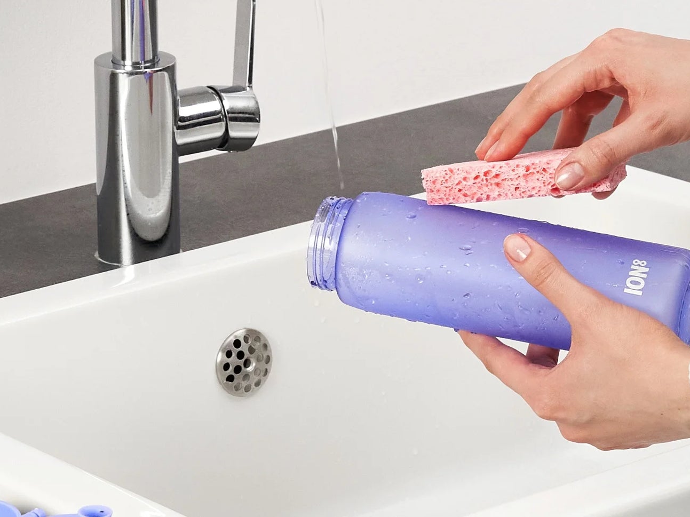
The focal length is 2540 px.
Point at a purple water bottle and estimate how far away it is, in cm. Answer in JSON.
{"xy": [479, 268], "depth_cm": 115.9}
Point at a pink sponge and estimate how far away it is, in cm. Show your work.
Pixel: (508, 179)
Endpoints: (423, 183), (626, 172)
Apparent size = √((626 − 423)² + (183 − 172)²) = 203 px
Real size ≈ 9.5 cm
Depth = focal length × real size ÷ apparent size = 2540 × 9.5 ÷ 203 = 118.9 cm
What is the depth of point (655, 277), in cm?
114.8
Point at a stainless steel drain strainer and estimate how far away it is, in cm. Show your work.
Pixel: (244, 363)
Endpoints: (237, 394), (251, 329)
Apparent size = √((251 − 237)² + (394 − 329)²) = 66 px
Real size ≈ 3.5 cm
Depth = focal length × real size ÷ apparent size = 2540 × 3.5 ÷ 66 = 134.7 cm
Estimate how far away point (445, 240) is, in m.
1.17
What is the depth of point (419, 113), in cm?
159.4
